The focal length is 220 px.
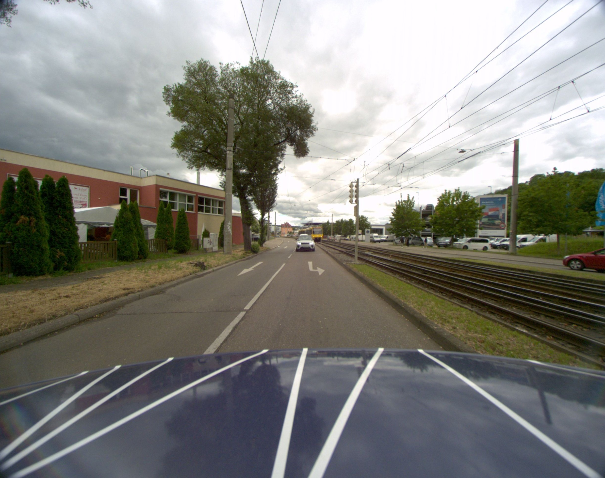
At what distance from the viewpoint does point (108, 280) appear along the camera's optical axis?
7.55 m

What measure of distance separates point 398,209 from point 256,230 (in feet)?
102

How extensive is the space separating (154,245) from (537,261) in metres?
27.8

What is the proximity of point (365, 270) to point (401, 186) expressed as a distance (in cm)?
1185

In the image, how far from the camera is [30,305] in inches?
189

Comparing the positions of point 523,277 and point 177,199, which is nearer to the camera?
point 523,277

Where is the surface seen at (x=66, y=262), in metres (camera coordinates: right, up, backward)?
(-8.61, -0.85, -8.33)

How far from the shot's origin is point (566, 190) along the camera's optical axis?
58.5 feet

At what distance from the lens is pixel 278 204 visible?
1025 inches

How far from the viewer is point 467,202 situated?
2931cm

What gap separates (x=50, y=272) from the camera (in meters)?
7.91

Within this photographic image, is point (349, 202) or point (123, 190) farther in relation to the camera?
point (123, 190)

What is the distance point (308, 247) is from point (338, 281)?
14.3 meters

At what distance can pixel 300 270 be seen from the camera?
11123mm

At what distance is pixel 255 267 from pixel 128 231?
6492mm

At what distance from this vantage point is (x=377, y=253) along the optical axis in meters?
20.9

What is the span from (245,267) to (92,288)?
6.60 meters

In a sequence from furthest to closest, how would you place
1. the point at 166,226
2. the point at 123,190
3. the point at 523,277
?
the point at 123,190 → the point at 166,226 → the point at 523,277

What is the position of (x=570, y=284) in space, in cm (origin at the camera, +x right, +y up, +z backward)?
(958, -162, -788)

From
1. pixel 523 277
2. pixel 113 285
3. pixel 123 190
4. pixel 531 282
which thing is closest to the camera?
pixel 113 285

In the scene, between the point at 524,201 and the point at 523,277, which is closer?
the point at 523,277

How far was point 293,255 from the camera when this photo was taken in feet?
62.6

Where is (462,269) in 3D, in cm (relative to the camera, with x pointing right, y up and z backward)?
(867, -163, -1203)
